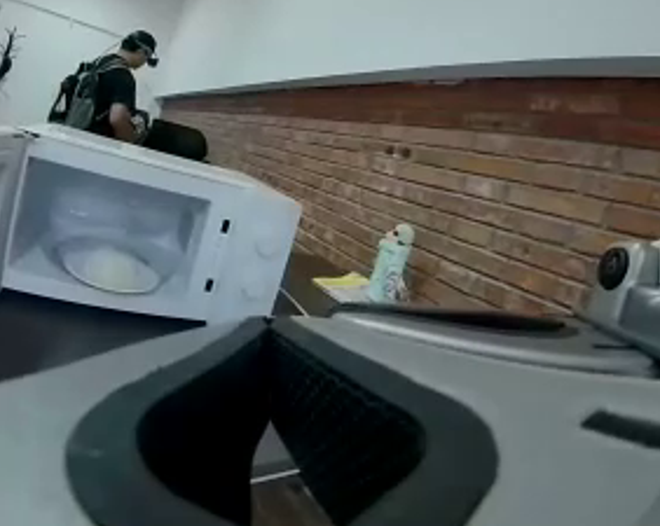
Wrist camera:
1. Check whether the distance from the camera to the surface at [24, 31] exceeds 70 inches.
yes
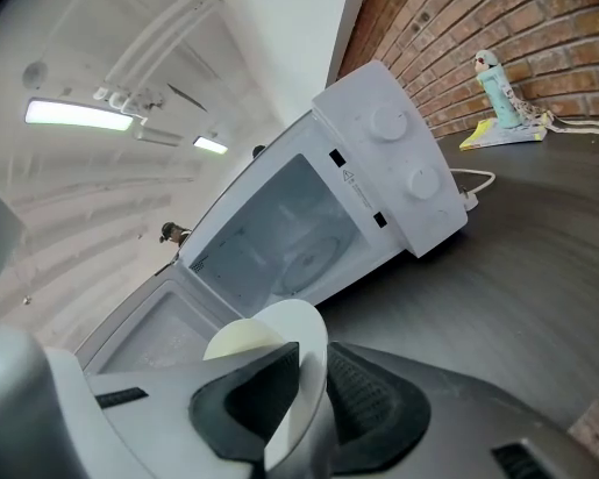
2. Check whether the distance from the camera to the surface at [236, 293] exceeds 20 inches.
no
